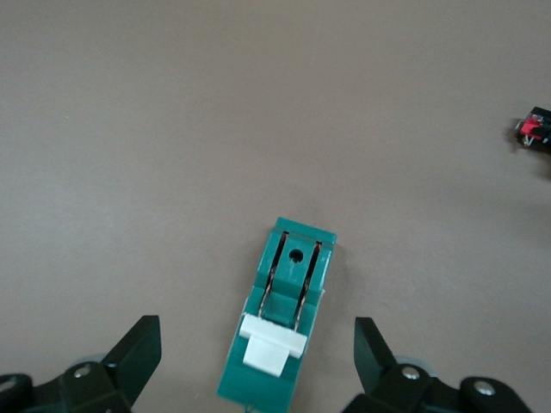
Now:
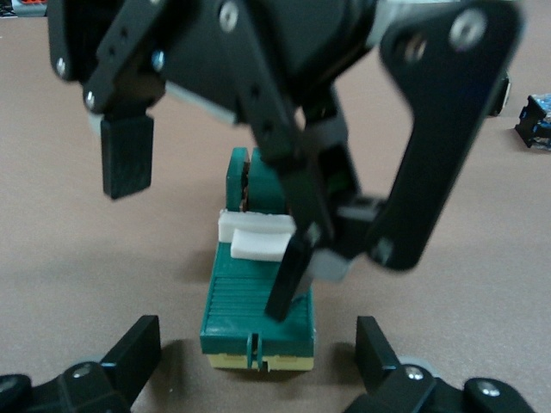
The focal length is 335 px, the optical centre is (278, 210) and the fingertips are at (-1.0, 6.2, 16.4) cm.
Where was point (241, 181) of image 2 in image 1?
[267, 279]
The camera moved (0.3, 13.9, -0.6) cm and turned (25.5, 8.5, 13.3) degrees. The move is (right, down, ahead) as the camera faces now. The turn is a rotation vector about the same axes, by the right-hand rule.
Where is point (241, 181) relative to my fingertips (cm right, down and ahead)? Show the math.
Match in image 1: (267, 279)
Lens distortion: small
Corrected for the turn = (267, 279) rotated by (-25.5, -8.5, -13.3) degrees = (249, 473)
Parallax in y = 473 - 181 = 292 px
Pixels from centre = 473 - 210 = 263 px
Depth = (focal length × move down - pixels from centre × move ahead) / parallax = (335 × 13.9 - 263 × (-0.6)) / 292 = (4656.5 - (-157.8)) / 292 = 4814.3 / 292 = 16.5 cm
Right of the camera = (x - centre x) × depth / focal length = (241 - 278) × 16.5 / 335 = -1.8 cm
Down from the camera = (y - centre y) × depth / focal length = (181 - 210) × 16.5 / 335 = -1.4 cm
Offset = (right, down, depth) - fingertips = (-1.8, -1.4, 16.5) - (-1.0, 6.2, 16.4) = (-0.8, -7.6, 0.1) cm
Between the fingers? no
